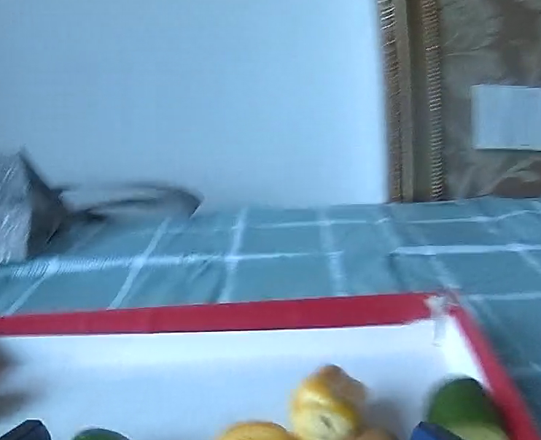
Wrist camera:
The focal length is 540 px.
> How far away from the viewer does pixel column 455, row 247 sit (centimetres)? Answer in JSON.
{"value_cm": 49.8}
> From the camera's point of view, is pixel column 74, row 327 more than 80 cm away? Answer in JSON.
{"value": false}
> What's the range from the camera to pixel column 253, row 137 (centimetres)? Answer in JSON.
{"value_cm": 77.8}
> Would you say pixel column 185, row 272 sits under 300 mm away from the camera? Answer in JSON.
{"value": false}
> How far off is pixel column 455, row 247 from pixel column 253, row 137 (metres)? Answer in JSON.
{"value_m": 0.372}
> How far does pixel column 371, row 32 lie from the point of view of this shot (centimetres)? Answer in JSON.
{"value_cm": 72.9}
